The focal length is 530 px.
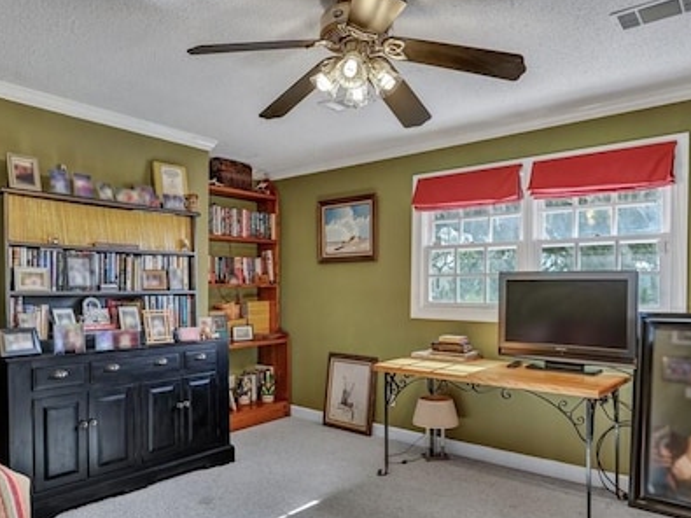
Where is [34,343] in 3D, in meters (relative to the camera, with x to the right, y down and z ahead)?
(-1.77, 0.49, 3.02)

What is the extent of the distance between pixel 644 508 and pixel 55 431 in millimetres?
3377

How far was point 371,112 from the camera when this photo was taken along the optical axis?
364 cm

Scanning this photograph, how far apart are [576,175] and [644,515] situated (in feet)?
6.81

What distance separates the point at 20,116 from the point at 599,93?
3.52 m

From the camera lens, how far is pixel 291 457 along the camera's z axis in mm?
3879

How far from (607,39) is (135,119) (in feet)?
9.85

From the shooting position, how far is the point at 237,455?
12.9 ft

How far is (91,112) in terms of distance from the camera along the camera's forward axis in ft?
11.9

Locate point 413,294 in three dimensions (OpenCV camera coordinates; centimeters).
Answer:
(56, 30, 432)

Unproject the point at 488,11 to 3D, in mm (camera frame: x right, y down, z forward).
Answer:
(610, -1042, 2313)

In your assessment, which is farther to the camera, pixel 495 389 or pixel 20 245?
pixel 495 389

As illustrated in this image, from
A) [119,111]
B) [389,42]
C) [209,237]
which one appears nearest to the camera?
[389,42]

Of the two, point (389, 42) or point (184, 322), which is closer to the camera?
point (389, 42)

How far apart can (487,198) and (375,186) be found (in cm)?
112

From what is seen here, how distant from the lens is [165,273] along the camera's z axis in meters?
3.85

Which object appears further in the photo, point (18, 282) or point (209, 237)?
point (209, 237)

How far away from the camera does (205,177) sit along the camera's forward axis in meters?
4.37

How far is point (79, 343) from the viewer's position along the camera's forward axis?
10.5 ft

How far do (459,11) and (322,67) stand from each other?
655mm

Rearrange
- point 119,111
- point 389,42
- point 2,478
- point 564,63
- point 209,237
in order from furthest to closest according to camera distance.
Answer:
point 209,237 → point 119,111 → point 564,63 → point 389,42 → point 2,478

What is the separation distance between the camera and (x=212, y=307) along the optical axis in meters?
4.87

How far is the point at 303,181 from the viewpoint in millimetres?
5212
